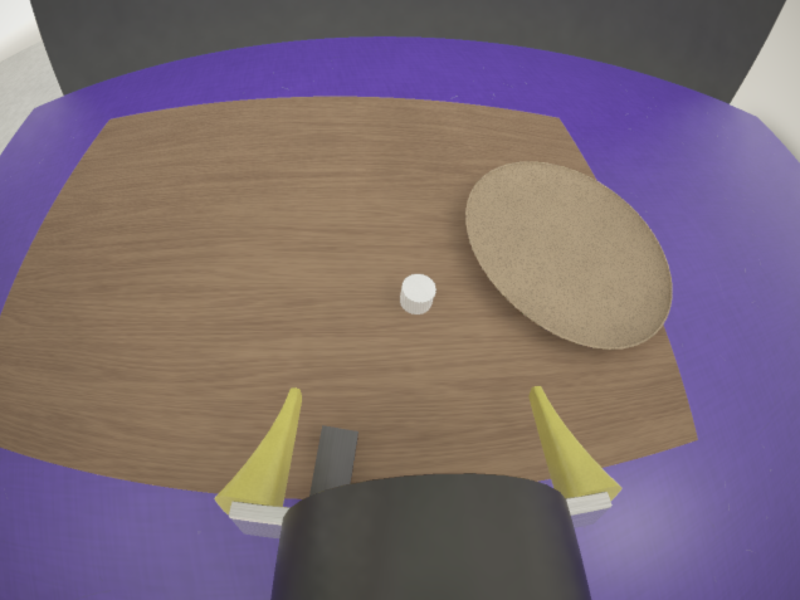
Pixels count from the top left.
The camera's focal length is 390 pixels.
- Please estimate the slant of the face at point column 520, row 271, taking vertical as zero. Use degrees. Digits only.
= 90
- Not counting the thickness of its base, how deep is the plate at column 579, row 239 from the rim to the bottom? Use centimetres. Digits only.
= 0.9
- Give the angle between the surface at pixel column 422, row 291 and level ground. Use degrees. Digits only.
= 0
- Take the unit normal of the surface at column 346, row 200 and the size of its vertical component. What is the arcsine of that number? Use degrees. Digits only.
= 90
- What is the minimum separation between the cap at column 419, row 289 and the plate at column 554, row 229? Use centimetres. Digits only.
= 3.2
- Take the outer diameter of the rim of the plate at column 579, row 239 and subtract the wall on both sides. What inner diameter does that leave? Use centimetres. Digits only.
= 16.1
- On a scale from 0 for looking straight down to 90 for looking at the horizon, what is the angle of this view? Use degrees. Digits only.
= 32
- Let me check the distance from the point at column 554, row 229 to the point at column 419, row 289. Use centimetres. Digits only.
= 12.0
